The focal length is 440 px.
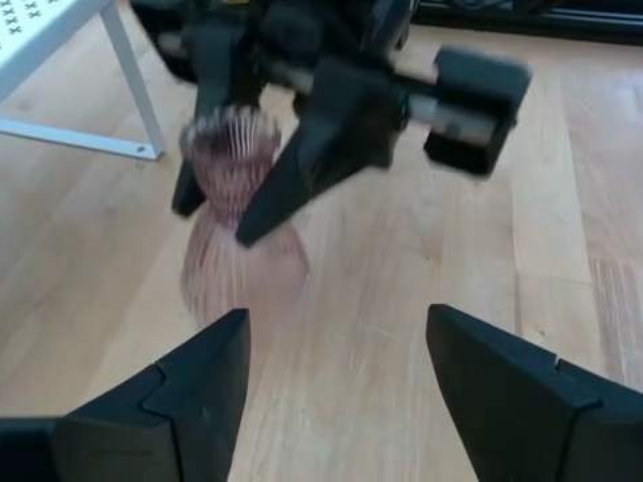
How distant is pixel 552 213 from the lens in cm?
32.0

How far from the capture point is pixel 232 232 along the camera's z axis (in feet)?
0.56

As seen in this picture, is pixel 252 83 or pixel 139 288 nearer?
pixel 252 83

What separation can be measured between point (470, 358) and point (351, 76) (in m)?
0.11

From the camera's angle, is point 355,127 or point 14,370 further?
point 14,370

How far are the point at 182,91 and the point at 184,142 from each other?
0.868ft

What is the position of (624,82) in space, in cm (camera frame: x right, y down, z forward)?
(28.1, -14.7, 41.8)

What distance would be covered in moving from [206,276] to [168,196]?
170 mm

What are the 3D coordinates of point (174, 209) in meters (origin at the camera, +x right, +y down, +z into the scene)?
(-0.061, -0.013, 0.176)

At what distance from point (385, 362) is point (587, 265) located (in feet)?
0.51

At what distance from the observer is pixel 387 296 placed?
27.7 cm

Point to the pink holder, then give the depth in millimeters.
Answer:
(241, 275), 176 millimeters

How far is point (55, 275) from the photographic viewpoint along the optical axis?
0.918 feet

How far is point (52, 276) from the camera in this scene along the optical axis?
0.915 feet

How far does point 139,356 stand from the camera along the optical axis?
0.25 metres

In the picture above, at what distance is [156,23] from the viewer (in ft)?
0.67

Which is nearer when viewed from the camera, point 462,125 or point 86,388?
point 462,125

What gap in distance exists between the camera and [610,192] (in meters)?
0.33
